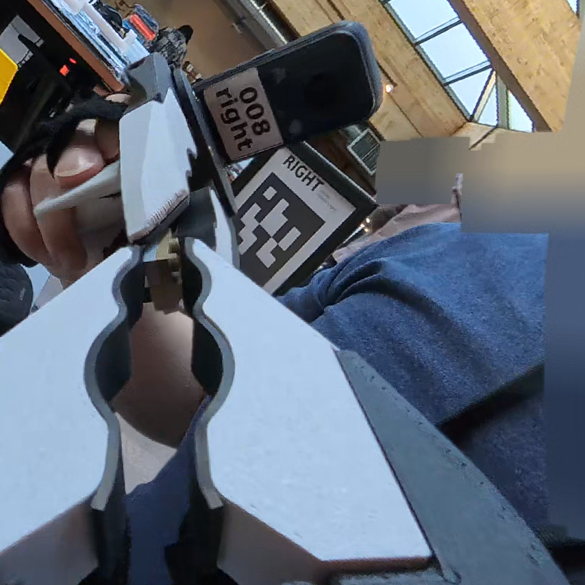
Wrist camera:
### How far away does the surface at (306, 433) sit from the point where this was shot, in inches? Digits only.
3.2

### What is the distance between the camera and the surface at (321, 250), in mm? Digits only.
867

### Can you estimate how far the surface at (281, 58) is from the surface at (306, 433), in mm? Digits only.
220

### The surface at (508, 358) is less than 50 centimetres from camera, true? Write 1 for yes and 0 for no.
1

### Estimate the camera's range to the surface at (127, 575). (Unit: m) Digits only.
0.290

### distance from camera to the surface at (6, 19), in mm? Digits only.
1604

